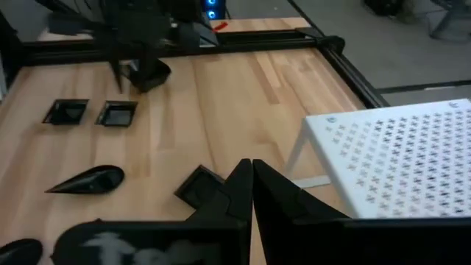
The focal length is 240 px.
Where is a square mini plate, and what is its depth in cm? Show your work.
Location: (196, 190)
Opposite edges: (187, 203), (211, 171)
Span in pixels = √((211 - 187)² + (203 - 171)²) = 40 px
True span ≈ 5.8 cm
Distance = focal length × true span / span in pixels = 240 × 5.8 / 40 = 34.8 cm
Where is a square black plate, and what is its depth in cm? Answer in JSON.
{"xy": [66, 111], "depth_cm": 43.6}
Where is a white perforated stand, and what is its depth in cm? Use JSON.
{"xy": [393, 150], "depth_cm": 24.1}
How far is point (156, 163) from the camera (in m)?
0.391
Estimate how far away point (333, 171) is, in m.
0.223
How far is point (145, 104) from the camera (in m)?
0.478
